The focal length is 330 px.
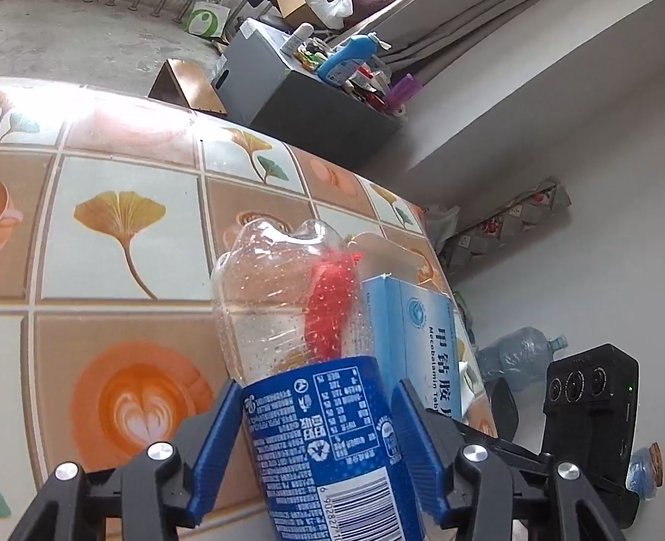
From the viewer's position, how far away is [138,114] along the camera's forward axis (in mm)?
197

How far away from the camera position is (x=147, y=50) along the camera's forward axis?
3.457 ft

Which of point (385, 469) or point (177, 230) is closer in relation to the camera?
point (385, 469)

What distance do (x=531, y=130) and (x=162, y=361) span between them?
4.909 feet

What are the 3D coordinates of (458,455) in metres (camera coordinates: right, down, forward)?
(0.033, 0.046, 0.072)

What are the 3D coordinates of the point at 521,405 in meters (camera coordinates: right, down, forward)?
(0.929, 0.619, 1.325)

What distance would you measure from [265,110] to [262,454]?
2.772ft

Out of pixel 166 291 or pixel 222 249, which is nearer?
pixel 166 291

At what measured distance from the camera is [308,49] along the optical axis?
2.868 ft

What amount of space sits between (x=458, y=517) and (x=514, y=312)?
5.276ft

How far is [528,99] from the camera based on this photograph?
3.140ft

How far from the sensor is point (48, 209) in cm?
12.2

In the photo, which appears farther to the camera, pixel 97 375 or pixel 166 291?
pixel 166 291

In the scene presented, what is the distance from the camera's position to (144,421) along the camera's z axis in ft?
0.367

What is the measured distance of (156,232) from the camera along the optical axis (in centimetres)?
16.4

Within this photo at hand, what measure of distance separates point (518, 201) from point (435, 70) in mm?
652

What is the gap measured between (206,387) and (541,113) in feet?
4.764

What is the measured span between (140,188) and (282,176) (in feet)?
0.422

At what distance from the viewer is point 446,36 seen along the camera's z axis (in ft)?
3.312

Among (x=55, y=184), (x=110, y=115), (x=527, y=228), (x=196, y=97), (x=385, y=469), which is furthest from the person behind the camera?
(x=527, y=228)

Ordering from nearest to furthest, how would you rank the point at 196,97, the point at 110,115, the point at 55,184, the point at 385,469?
the point at 385,469
the point at 55,184
the point at 110,115
the point at 196,97

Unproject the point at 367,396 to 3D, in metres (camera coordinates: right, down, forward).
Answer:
(0.013, 0.043, 0.109)

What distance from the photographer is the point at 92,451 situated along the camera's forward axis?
0.089 meters
